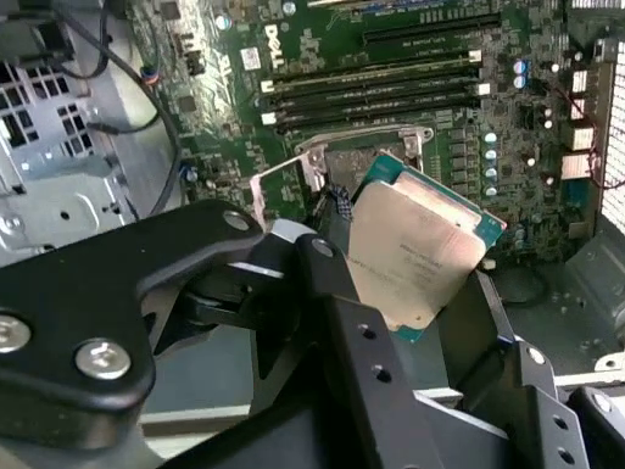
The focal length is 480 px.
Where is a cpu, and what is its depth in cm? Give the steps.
Position in the image: (413, 250)
Endpoints: (351, 215), (462, 283)
Size in the image = √((462 − 351)² + (283 − 215)²) = 130 px
True size ≈ 4.3 cm
Distance = focal length × true size ÷ size in the image = 480 × 4.3 ÷ 130 = 15.9 cm
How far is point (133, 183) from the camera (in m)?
0.39
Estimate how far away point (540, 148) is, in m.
0.36
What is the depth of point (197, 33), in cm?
32.2
